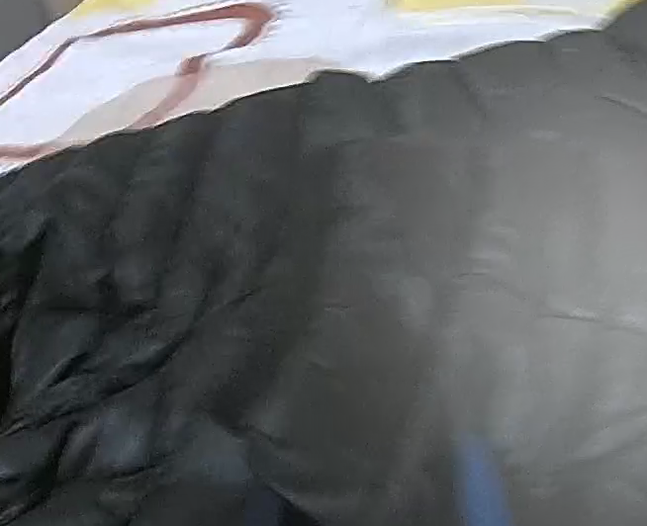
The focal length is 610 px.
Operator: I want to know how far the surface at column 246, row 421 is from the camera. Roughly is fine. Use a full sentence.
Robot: Relative to the camera, the surface at column 246, row 421 sits at a depth of 14 cm.
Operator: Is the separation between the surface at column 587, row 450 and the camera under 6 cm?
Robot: no
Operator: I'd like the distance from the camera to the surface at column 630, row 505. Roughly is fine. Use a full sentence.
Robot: From the lens, the surface at column 630, row 505 is about 11 cm away.
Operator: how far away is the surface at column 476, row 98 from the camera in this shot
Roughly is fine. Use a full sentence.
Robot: In this image, the depth of the surface at column 476, row 98 is roughly 23 cm.
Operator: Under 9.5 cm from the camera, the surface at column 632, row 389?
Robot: no
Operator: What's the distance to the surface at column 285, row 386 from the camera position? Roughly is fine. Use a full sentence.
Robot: The surface at column 285, row 386 has a depth from the camera of 14 cm.
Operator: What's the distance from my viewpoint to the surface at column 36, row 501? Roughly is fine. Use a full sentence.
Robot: From the viewpoint of this photo, the surface at column 36, row 501 is 14 cm away.
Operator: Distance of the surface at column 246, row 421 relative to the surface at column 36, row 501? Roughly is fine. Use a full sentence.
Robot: The 3D distance between the surface at column 36, row 501 and the surface at column 246, row 421 comes to 6 cm.
